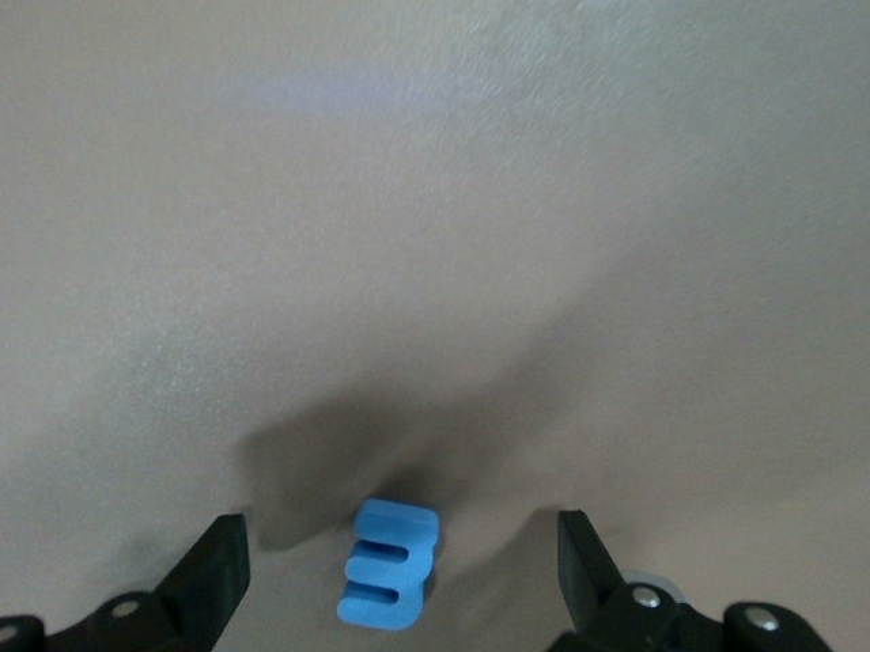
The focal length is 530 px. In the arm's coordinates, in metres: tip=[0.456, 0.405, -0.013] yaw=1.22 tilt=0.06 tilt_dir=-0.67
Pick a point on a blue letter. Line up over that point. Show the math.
Blue letter: pixel (392, 564)
Where the gripper would land: (403, 519)
Offset right in the image ≈ -0.002 m
Offset up in the image ≈ -0.005 m
Image right, in the arm's axes = (cos(yaw), sin(yaw)) = (cos(1.22), sin(1.22)) = (0.344, 0.939)
Image up, in the arm's axes = (-sin(yaw), cos(yaw)) = (-0.939, 0.344)
Move = offset right · image right + offset up · image up = -0.002 · (0.344, 0.939) + (-0.005) · (-0.939, 0.344) = (0.004, -0.004) m
New position = tip + move = (0.456, 0.405) + (0.004, -0.004) = (0.460, 0.401) m
Length of the move = √(0.004² + (-0.004)²) = 0.006 m
Lined up before the move (within 0.02 m)? 0.006 < 0.02, so yes
